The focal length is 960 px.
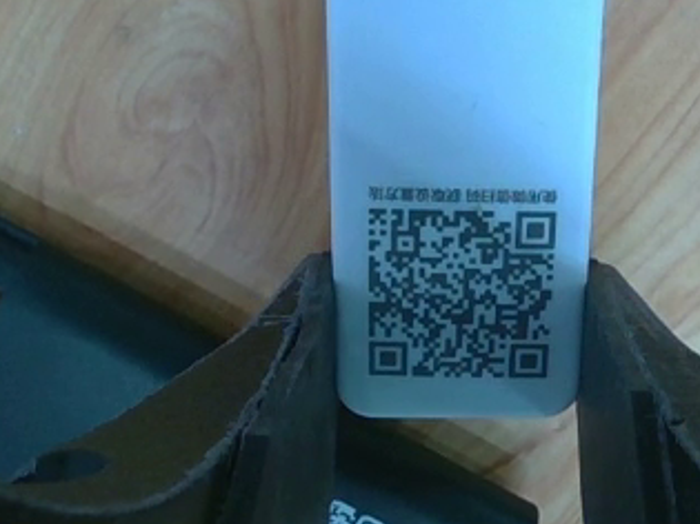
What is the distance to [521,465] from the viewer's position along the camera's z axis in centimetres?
16.6

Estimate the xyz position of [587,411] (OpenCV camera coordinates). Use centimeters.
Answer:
(3.0, 1.9, 12.1)

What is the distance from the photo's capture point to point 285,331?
11.5cm

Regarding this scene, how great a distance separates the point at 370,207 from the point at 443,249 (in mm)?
11

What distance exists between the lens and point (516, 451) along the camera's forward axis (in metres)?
0.17

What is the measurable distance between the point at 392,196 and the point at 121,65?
4.8 centimetres

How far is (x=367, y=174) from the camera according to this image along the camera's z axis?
0.413 feet

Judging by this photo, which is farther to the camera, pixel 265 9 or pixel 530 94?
pixel 265 9

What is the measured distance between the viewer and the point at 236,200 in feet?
0.50

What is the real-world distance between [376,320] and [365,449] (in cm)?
2.9

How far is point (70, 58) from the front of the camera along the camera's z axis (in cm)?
14.5

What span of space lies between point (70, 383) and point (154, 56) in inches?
1.94

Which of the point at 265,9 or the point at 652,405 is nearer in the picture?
the point at 652,405

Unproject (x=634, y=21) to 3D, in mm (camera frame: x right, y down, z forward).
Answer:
(42, -36, 136)

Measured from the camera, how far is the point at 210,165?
0.15 meters

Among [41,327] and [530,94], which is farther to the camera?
[41,327]

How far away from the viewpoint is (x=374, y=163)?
0.411 feet

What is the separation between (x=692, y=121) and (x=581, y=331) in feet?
0.13

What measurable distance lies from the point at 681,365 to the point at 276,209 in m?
0.07

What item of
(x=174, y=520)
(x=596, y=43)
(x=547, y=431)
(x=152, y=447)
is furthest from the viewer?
(x=547, y=431)

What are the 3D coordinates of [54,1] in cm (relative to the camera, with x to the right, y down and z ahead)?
(-4.2, -3.8, 14.2)

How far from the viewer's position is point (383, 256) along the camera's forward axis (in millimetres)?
130

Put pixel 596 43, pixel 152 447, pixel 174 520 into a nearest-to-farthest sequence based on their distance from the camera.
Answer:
pixel 174 520, pixel 152 447, pixel 596 43
